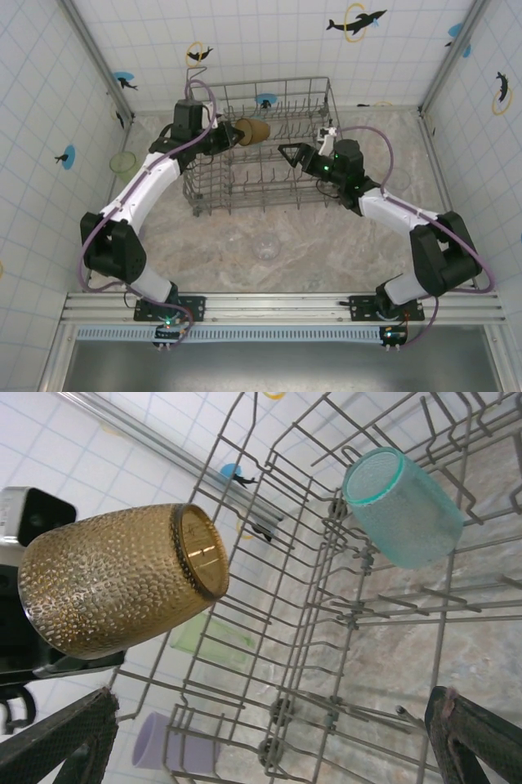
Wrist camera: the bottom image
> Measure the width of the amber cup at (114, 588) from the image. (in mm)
62
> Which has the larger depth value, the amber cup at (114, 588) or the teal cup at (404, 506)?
teal cup
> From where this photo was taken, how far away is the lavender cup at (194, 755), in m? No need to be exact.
0.55
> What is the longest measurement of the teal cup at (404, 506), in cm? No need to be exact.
12
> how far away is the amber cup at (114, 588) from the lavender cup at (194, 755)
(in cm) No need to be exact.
50
